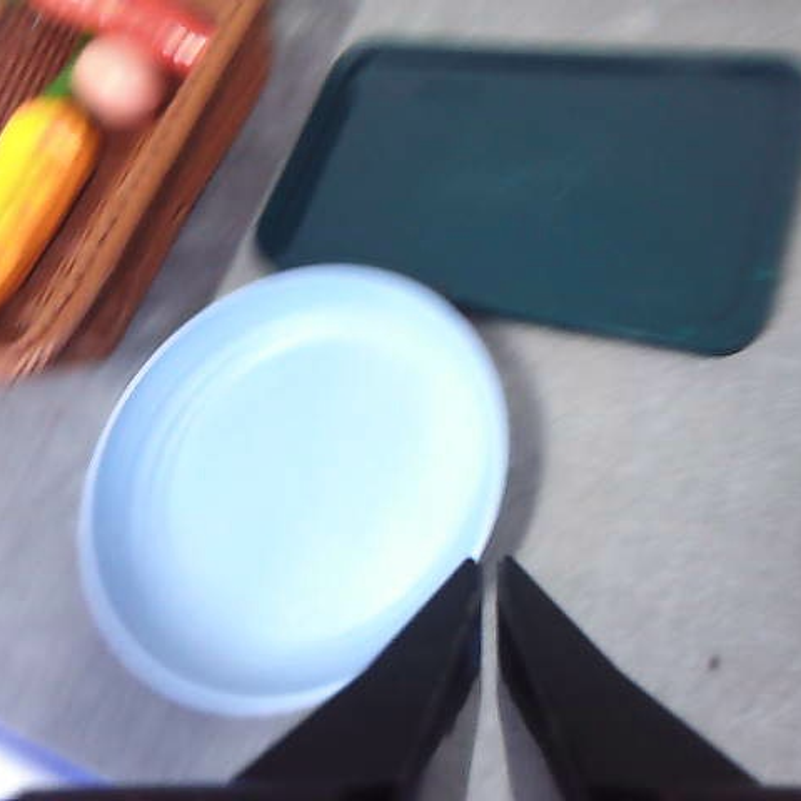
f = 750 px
Q1. The plate seen at 297,483, left of the hand or right of it?
A1. left

Q2. For the tray seen at 554,191, what's the left/right correction for the gripper (cm)?
A2. 3.4 right

Q3. alignment move for the corn seen at 14,209 (cm)?
A3. 25.9 left, 1.9 up

Q4. Give the along-axis distance from the fingertip plane to the plate seen at 297,483. Answer in cm. Just the number.
A4. 20.5

Q5. To point the jaws dead-on at the basket seen at 141,184, how much should they move horizontally and vertically in the gripper's own frame (cm)?
A5. 16.6 left, 3.6 up

Q6. how far in front of the tool tip is the corn seen at 14,209, along the approach
Answer in cm. Just the number.
A6. 32.1

Q7. Approach-axis distance from fingertips to the tray seen at 554,191, please. Answer in cm. Just the number.
A7. 28.0

